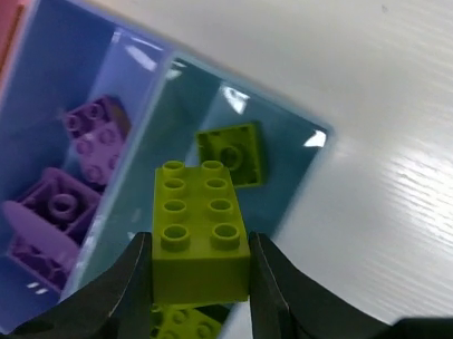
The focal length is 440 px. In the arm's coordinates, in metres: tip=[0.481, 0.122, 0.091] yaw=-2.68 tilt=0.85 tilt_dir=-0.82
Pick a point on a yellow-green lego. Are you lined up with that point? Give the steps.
Yellow-green lego: pixel (201, 251)
Going straight down, the gripper lands at: (202, 243)
Gap right in the image: about 0.003 m
Gap up in the image: about 0.000 m
Image right, in the arm's axes = (cos(yaw), sin(yaw)) = (cos(-2.68), sin(-2.68)) = (-0.895, -0.445)
Image up, in the arm's axes = (-sin(yaw), cos(yaw)) = (0.445, -0.895)
Move = gap right * image right + gap up * image up = 0.003 * (-0.895, -0.445) + 0.000 * (0.445, -0.895) = (-0.003, -0.001) m
Target = tip + move = (0.481, 0.122) + (-0.003, -0.001) = (0.478, 0.121) m
Distance to move = sqrt((-0.003)^2 + (-0.001)^2) = 0.003 m
Lined up (within 0.02 m)? 0.003 < 0.02, so yes
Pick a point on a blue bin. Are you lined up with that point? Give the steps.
Blue bin: pixel (75, 56)
Going straight down, the gripper lands at: (202, 243)
Gap right in the image: about -0.096 m
Gap up in the image: about 0.085 m
Image right, in the arm's axes = (cos(yaw), sin(yaw)) = (cos(-2.68), sin(-2.68)) = (-0.895, -0.445)
Image up, in the arm's axes = (-sin(yaw), cos(yaw)) = (0.445, -0.895)
Move = gap right * image right + gap up * image up = -0.096 * (-0.895, -0.445) + 0.085 * (0.445, -0.895) = (0.124, -0.033) m
Target = tip + move = (0.481, 0.122) + (0.124, -0.033) = (0.605, 0.089) m
Distance to move = sqrt(0.124^2 + (-0.033)^2) = 0.128 m
Lined up (within 0.02 m)? 0.128 >= 0.02, so no
